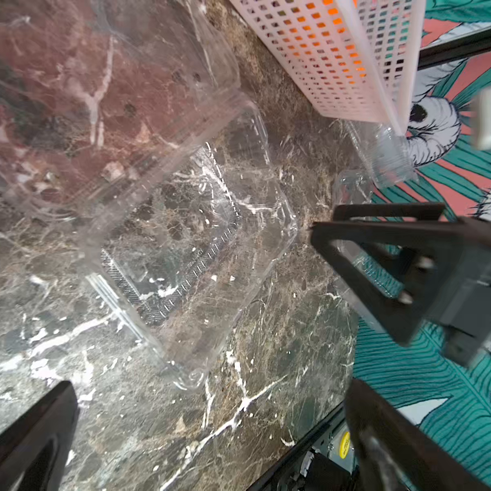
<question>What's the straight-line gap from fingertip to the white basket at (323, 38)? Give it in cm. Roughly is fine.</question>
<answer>29 centimeters</answer>
